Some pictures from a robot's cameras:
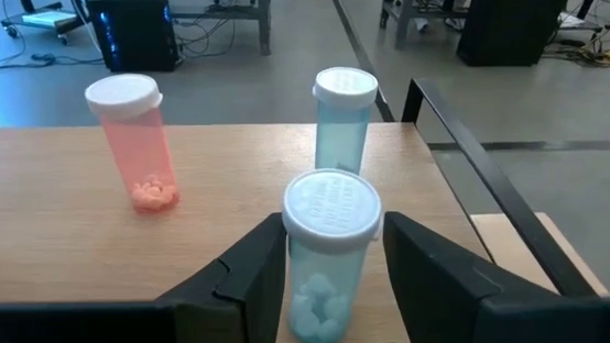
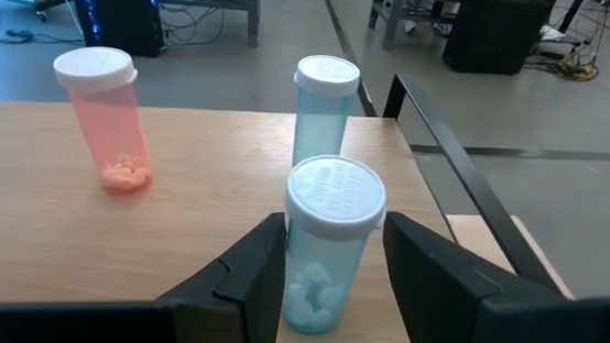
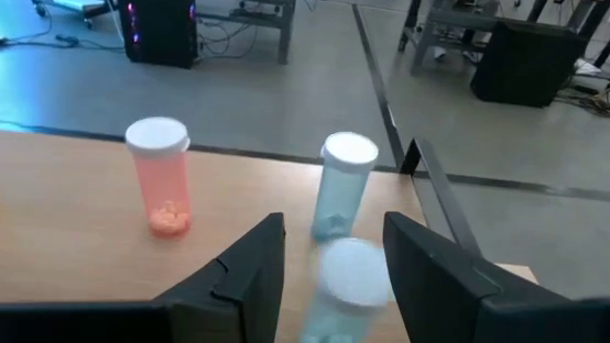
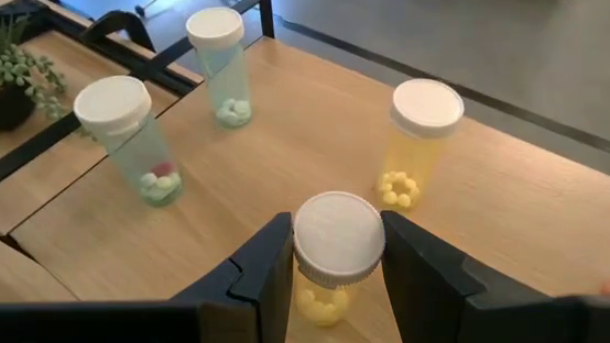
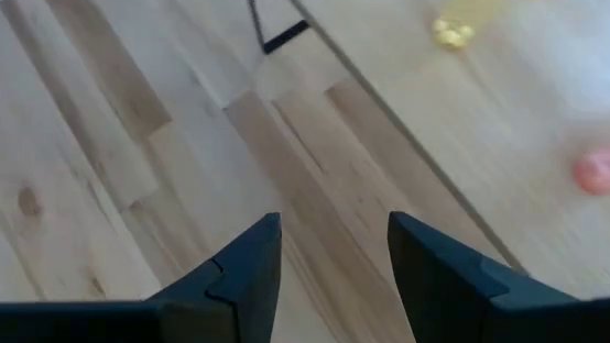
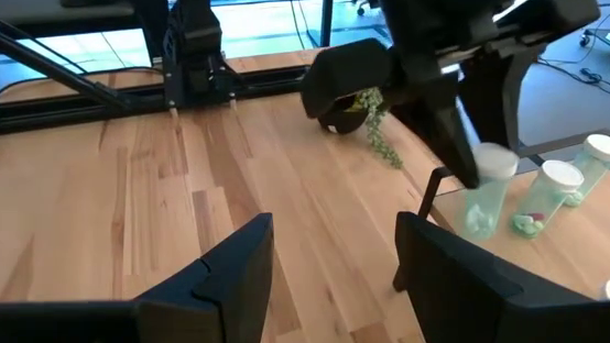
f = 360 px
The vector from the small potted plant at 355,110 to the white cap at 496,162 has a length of 37.5 centimetres.
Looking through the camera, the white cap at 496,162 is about 21.6 centimetres away.
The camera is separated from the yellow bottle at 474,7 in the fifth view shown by 18.2 centimetres.
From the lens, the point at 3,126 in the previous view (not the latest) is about 35.3 centimetres away.
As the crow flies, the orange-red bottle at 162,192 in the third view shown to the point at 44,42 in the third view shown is 331.0 centimetres.
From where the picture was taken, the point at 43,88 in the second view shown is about 211.6 centimetres away.
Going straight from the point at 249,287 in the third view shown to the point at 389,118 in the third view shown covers 251.2 centimetres.
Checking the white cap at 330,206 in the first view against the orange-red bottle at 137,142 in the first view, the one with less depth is the white cap.
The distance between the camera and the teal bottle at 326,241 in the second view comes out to 9.2 centimetres.
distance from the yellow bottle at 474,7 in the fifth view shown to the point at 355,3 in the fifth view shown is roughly 6.6 centimetres
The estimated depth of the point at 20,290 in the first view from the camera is 14.1 centimetres.
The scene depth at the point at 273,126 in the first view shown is 23.5 centimetres.
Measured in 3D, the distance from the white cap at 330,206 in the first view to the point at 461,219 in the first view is 11.2 centimetres.
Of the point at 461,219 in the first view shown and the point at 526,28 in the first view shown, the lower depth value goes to the point at 461,219 in the first view shown.
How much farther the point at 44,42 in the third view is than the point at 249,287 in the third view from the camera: 262.3 centimetres.
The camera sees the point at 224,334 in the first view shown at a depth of 5.0 centimetres.
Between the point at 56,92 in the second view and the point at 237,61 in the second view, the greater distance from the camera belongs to the point at 237,61 in the second view.
